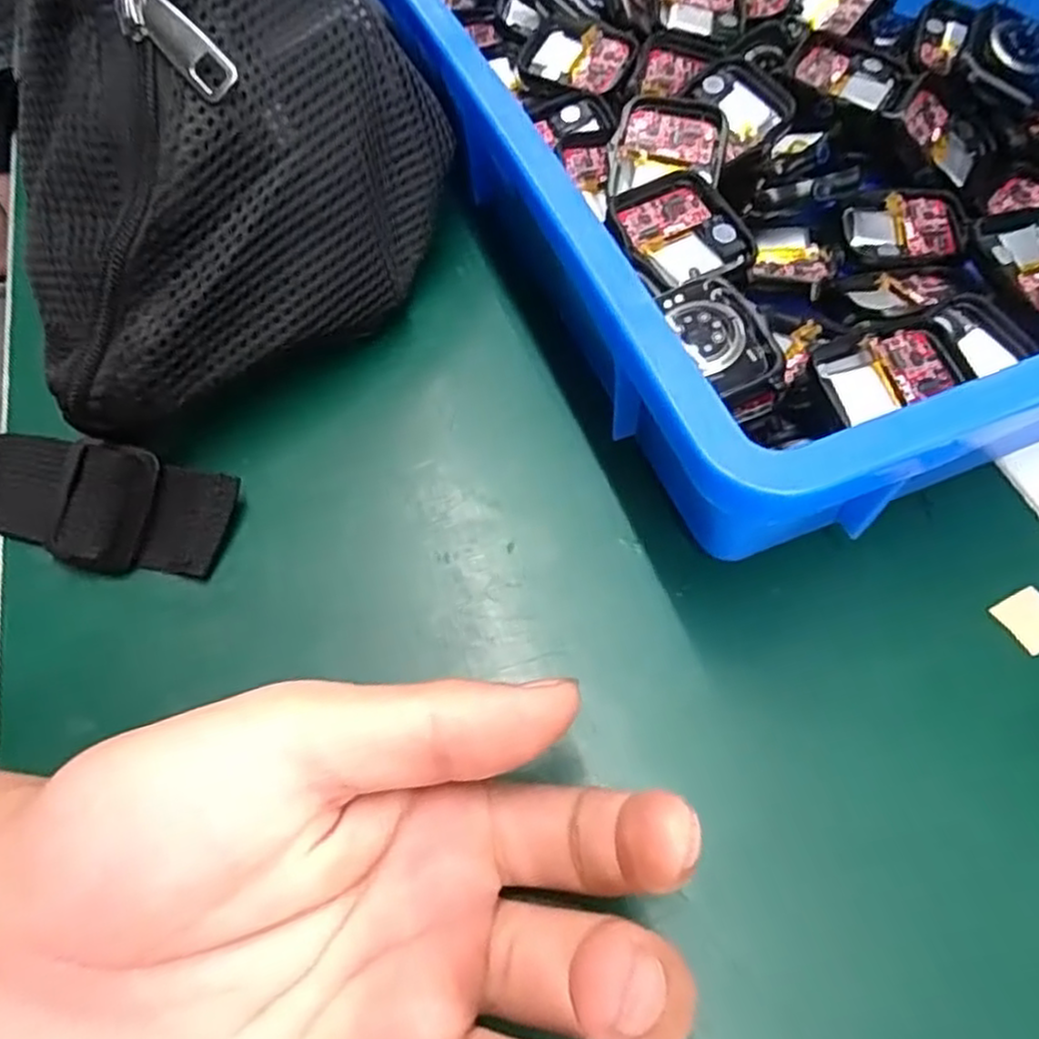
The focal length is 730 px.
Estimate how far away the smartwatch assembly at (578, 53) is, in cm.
29.4
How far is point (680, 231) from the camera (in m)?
0.234
